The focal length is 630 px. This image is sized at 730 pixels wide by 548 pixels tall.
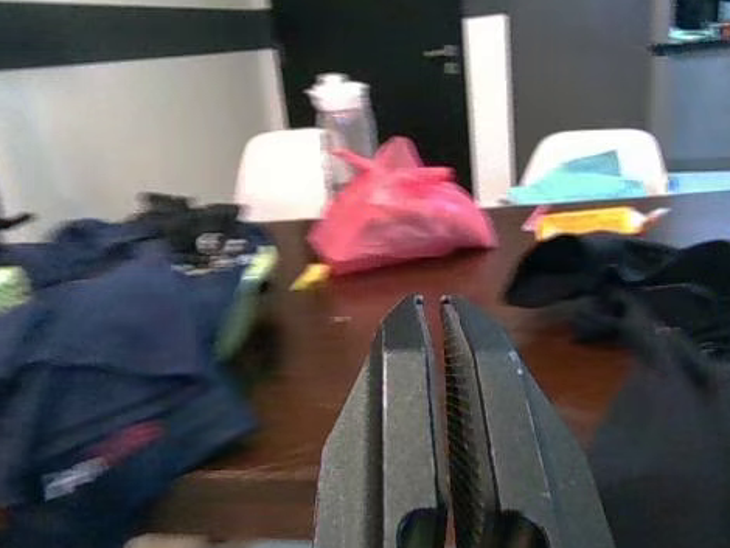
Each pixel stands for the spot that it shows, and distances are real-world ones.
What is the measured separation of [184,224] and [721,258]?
1.469 feet

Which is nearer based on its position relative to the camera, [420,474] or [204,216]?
[420,474]

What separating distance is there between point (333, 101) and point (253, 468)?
21.16 inches

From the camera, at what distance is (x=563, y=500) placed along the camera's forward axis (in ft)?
0.23

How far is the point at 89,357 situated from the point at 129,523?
9.8 cm

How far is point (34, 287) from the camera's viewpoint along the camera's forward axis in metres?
0.58

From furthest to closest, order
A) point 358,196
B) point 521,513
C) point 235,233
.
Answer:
point 358,196, point 235,233, point 521,513

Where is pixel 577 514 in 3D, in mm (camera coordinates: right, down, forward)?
(23, 26, 69)

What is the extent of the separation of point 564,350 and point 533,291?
0.167 feet

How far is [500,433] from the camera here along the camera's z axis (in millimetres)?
76

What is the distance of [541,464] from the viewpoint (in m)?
0.07

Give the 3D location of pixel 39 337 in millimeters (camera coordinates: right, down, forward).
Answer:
(-201, 39, 390)

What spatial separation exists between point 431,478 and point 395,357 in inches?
0.80

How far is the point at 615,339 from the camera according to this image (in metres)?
0.45

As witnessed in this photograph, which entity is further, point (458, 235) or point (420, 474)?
point (458, 235)

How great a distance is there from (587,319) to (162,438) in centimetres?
30.0

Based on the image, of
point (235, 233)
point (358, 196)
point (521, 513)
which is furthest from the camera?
point (358, 196)

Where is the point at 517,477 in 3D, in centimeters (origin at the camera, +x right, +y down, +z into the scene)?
(1.7, 2.3, 7.2)

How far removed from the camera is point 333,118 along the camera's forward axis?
0.81 m

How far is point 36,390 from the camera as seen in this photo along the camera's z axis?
0.36m

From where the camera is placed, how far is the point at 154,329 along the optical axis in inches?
15.66

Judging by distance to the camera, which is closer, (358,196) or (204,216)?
(204,216)

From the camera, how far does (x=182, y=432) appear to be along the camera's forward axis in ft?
1.23
